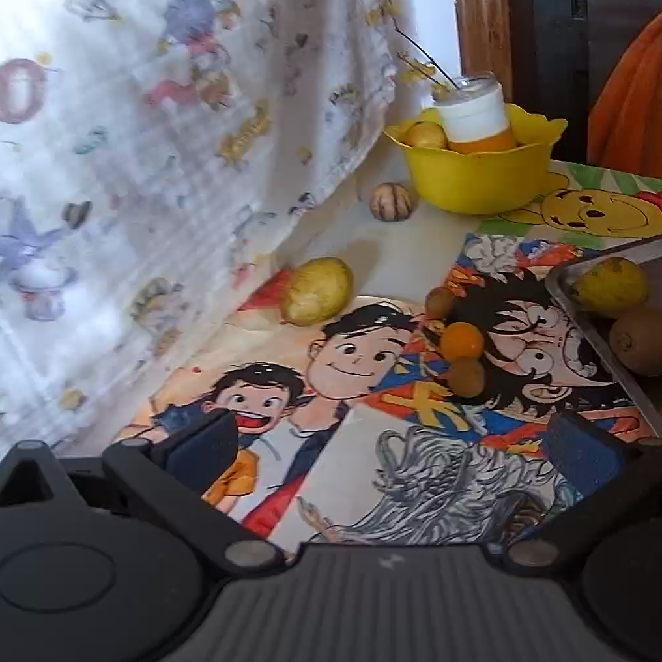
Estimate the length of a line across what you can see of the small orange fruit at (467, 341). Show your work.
Physical span: about 3.3 cm
Edge pixels: (440, 341), (483, 341)
Span in pixels = 483 - 440 = 43 px
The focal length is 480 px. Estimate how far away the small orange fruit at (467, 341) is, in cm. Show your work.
Depth = focal length * physical span / span in pixels = 480 * 3.3 / 43 = 36.8 cm
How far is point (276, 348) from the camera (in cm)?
41.0
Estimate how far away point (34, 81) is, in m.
0.177
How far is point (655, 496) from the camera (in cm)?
7.4
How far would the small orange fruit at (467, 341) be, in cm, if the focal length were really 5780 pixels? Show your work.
Depth = focal length * physical span / span in pixels = 5780 * 3.3 / 43 = 443.6 cm
